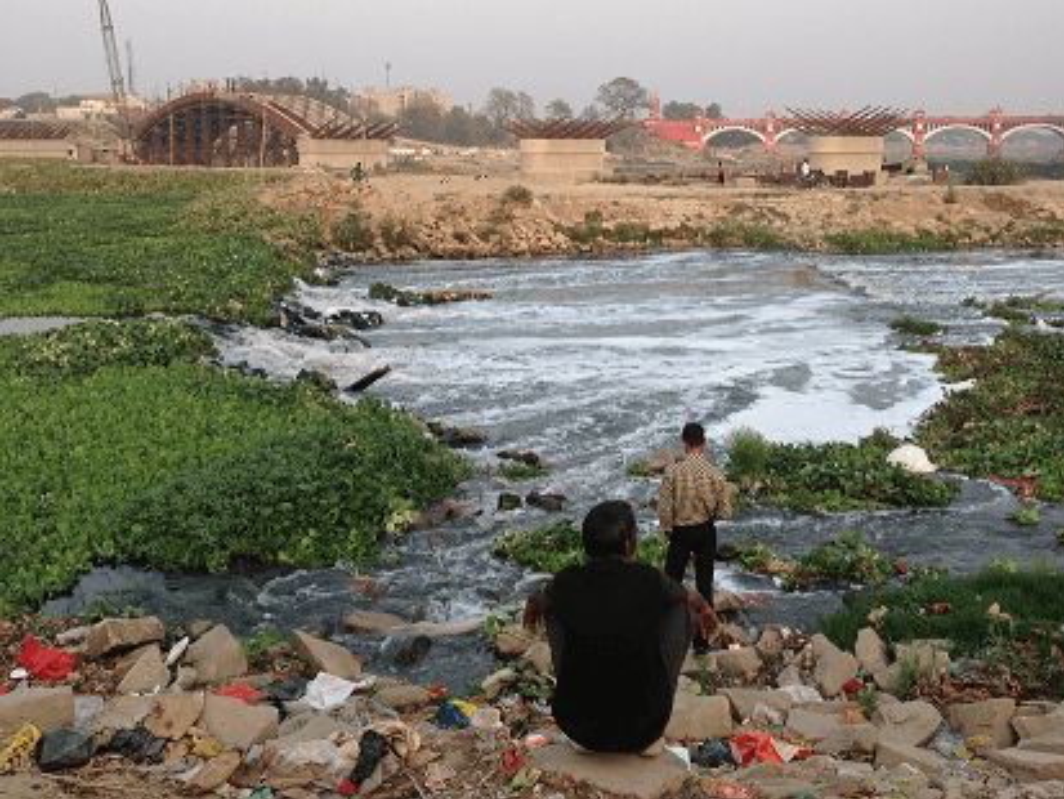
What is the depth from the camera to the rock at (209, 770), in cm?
748.8
